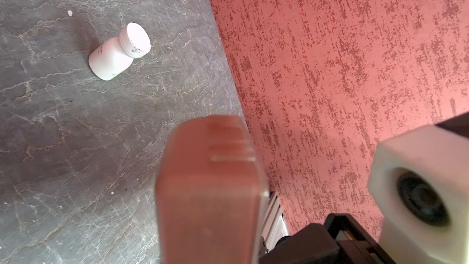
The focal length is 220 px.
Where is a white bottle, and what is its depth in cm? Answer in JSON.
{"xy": [127, 46], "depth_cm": 22.9}
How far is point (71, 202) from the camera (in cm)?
21.0
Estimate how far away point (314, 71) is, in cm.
59.5
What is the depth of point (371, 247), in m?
0.124
